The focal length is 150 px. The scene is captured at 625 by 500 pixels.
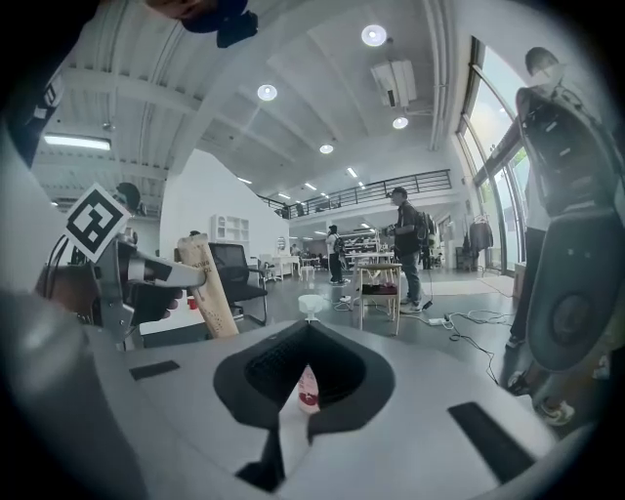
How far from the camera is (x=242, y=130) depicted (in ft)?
15.356

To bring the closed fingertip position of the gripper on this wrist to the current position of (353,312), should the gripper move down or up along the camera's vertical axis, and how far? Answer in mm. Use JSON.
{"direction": "down", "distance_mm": 793}

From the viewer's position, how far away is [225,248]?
1710mm

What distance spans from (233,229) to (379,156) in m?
6.208

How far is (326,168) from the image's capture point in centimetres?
679.4

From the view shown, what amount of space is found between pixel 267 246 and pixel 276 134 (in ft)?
15.988

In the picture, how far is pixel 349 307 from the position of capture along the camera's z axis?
200.3 centimetres

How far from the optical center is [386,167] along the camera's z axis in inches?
206.45

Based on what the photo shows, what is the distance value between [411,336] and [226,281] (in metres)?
2.053

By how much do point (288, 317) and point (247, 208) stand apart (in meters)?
3.565

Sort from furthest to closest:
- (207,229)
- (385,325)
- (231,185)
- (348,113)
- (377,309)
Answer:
(348,113), (231,185), (207,229), (377,309), (385,325)

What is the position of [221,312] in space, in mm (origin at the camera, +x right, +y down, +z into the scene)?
(-139, 99, 198)

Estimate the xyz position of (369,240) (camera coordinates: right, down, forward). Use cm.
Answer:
(240.9, -31.8, 578.7)

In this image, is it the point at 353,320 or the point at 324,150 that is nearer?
the point at 353,320

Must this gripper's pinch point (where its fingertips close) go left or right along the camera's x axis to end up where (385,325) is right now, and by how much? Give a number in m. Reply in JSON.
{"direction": "right", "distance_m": 0.797}

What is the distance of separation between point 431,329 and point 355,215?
5.142 metres

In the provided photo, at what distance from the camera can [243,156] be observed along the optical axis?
19.976 ft

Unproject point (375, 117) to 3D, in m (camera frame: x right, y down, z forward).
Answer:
(2.368, -4.786, 4.087)

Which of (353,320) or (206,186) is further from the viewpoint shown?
(206,186)

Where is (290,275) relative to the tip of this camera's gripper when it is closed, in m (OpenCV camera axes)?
(-0.750, 0.978, 5.353)

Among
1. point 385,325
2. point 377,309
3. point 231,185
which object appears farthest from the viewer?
point 231,185

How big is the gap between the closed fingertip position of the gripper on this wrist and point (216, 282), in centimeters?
16.9

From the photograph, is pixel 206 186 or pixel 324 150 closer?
pixel 206 186

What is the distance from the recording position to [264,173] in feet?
24.549

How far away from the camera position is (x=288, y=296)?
2.844 metres

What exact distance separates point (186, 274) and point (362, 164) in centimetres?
724.9

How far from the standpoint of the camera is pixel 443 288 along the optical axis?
86.73 inches
